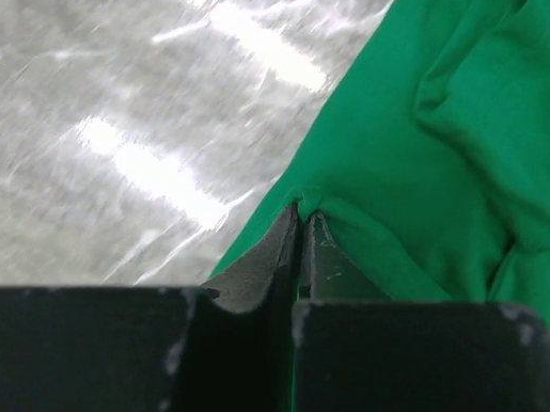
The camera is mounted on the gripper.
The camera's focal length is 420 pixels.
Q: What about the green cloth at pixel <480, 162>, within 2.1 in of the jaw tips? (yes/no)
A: no
